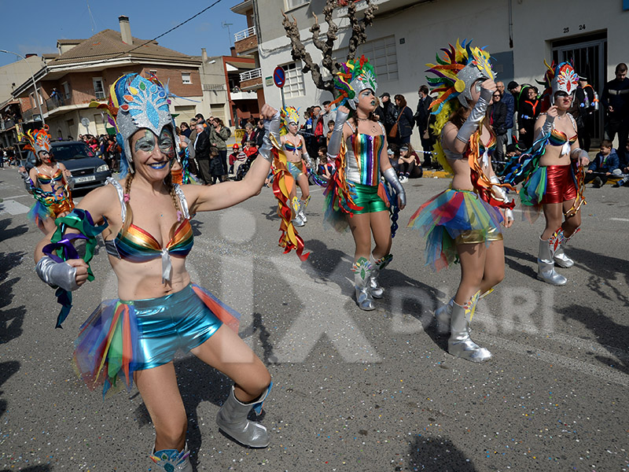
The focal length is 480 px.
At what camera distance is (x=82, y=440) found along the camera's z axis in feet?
10.4

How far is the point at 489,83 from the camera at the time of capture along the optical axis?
3215 mm

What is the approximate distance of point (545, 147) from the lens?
188 inches

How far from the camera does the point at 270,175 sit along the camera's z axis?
10706 millimetres

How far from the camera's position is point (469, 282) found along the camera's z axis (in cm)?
354

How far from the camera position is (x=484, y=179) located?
343 centimetres

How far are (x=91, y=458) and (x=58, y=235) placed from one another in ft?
5.43

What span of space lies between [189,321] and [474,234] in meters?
2.06

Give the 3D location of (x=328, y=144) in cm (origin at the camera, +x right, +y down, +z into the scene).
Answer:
(13, -88, 455)

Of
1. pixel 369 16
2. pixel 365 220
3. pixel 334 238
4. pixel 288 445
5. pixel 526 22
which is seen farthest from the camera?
pixel 369 16

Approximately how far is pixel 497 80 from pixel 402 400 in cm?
1368

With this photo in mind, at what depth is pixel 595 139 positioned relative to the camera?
44.6 ft

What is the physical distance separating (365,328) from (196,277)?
2843 millimetres

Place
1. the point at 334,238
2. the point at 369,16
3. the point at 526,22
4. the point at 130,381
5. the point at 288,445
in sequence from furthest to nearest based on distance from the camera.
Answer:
the point at 369,16
the point at 526,22
the point at 334,238
the point at 288,445
the point at 130,381

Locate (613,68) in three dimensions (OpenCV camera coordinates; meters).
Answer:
(7.29, -4.09, 11.58)

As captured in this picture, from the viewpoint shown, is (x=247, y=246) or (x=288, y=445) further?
(x=247, y=246)

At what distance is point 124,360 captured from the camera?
233 centimetres

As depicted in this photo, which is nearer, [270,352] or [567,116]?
[270,352]

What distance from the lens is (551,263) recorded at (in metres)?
4.82

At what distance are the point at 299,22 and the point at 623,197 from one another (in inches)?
622

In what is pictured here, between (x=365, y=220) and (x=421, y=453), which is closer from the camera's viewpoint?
(x=421, y=453)

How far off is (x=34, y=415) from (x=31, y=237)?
7536 millimetres

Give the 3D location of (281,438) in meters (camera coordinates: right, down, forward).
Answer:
(-0.20, 1.26, 2.96)
